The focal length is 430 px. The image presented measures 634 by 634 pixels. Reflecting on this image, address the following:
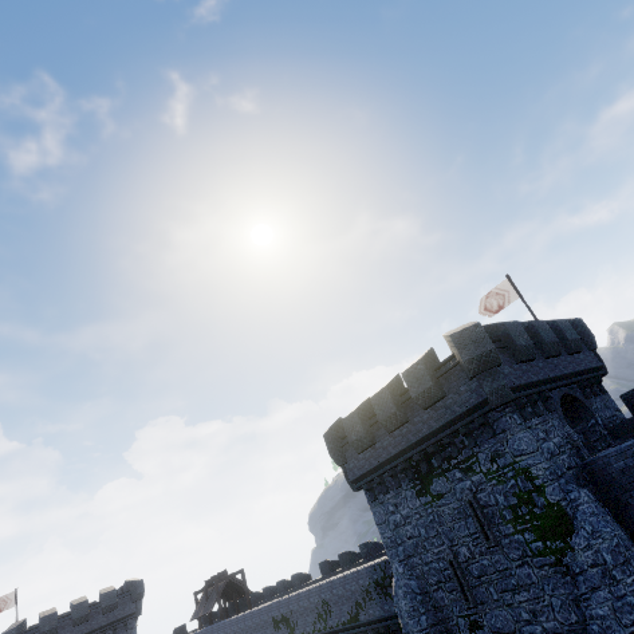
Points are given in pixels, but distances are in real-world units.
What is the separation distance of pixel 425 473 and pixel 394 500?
2593 millimetres

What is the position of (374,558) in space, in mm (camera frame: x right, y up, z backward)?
(4308, -16840, -31881)

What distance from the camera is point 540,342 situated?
19.2 metres

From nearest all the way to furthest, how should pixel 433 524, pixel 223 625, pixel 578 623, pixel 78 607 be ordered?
1. pixel 578 623
2. pixel 433 524
3. pixel 223 625
4. pixel 78 607

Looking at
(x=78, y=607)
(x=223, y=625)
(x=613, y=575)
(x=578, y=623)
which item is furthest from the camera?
(x=78, y=607)

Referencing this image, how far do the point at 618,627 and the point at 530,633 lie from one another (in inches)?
138

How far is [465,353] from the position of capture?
1653cm

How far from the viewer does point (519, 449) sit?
15851 mm

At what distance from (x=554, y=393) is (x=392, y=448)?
7.75 metres

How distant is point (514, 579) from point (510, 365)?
7.72 m

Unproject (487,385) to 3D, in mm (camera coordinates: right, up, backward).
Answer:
(6593, -2598, -16208)

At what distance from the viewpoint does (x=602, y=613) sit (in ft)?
44.6

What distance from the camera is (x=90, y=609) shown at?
48830mm

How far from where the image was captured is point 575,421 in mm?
19978

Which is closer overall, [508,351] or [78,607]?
[508,351]

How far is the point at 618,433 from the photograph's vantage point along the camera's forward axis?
18.6 meters

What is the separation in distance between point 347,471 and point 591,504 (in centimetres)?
1152

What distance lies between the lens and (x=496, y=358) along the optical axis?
16325 millimetres

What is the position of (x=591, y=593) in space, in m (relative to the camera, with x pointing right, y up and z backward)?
(8.89, -8.81, -13.95)

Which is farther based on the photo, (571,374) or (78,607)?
(78,607)

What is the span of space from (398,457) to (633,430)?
10.3 meters

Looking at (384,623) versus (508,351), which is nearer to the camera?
(508,351)

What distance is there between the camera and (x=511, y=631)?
16.4 meters
